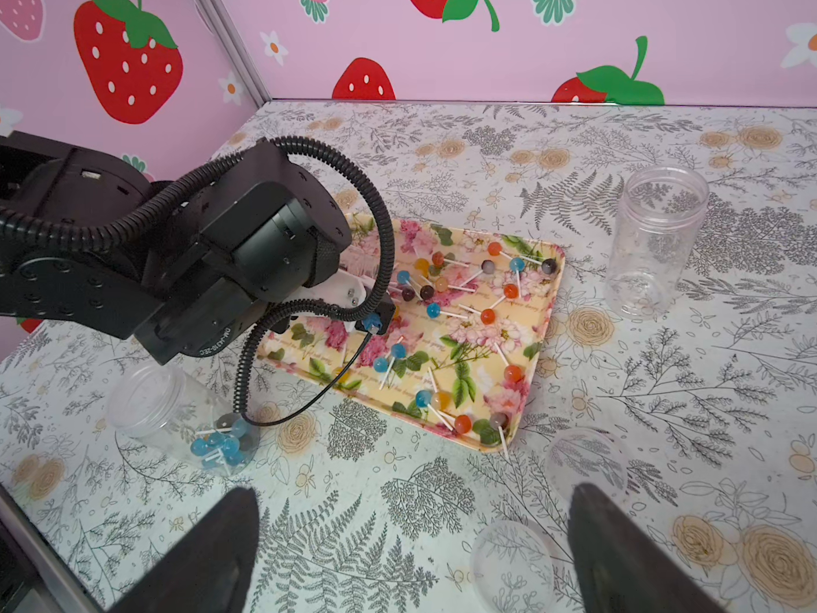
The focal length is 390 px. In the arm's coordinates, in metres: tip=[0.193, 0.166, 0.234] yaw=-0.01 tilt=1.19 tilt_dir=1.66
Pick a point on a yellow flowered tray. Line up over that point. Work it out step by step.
Yellow flowered tray: pixel (449, 346)
Going straight down, the gripper lands at: (494, 601)
Offset right in the image ~ -0.018 m
Offset up in the image ~ 0.187 m
Image right, in the arm's axes = (cos(yaw), sin(yaw)) = (cos(-0.01), sin(-0.01)) = (1.000, -0.010)
Image up, in the arm's axes = (-sin(yaw), cos(yaw)) = (0.010, 1.000)
Move = offset right * image right + offset up * image up = -0.018 * (1.000, -0.010) + 0.187 * (0.010, 1.000) = (-0.016, 0.187) m
Goal = tip + move = (0.193, 0.166) + (-0.016, 0.187) = (0.177, 0.353) m
Distance to move = sqrt((-0.016)**2 + 0.187**2) = 0.188 m
Lined up before moving (within 0.02 m)? 0.188 >= 0.02, so no
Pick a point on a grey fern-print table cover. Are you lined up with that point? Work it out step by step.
Grey fern-print table cover: pixel (781, 406)
Going straight down, the gripper lands at: (494, 601)
Offset right in the image ~ 0.222 m
Offset up in the image ~ 0.104 m
Image right, in the arm's axes = (cos(yaw), sin(yaw)) = (cos(-0.01), sin(-0.01)) = (1.000, -0.010)
Image up, in the arm's axes = (-sin(yaw), cos(yaw)) = (0.010, 1.000)
Move = offset right * image right + offset up * image up = 0.222 * (1.000, -0.010) + 0.104 * (0.010, 1.000) = (0.223, 0.102) m
Goal = tip + move = (0.193, 0.166) + (0.223, 0.102) = (0.416, 0.268) m
Distance to move = sqrt(0.223**2 + 0.102**2) = 0.245 m
Lined up (within 0.02 m)? 0.245 >= 0.02, so no
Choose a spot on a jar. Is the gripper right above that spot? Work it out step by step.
Jar: pixel (661, 206)
Going straight down, the gripper lands at: (494, 601)
Offset right in the image ~ 0.162 m
Offset up in the image ~ 0.214 m
Image right, in the arm's axes = (cos(yaw), sin(yaw)) = (cos(-0.01), sin(-0.01)) = (1.000, -0.010)
Image up, in the arm's axes = (-sin(yaw), cos(yaw)) = (0.010, 1.000)
Move = offset right * image right + offset up * image up = 0.162 * (1.000, -0.010) + 0.214 * (0.010, 1.000) = (0.164, 0.212) m
Goal = tip + move = (0.193, 0.166) + (0.164, 0.212) = (0.357, 0.378) m
Distance to move = sqrt(0.164**2 + 0.212**2) = 0.268 m
Lined up (within 0.02 m)? 0.268 >= 0.02, so no
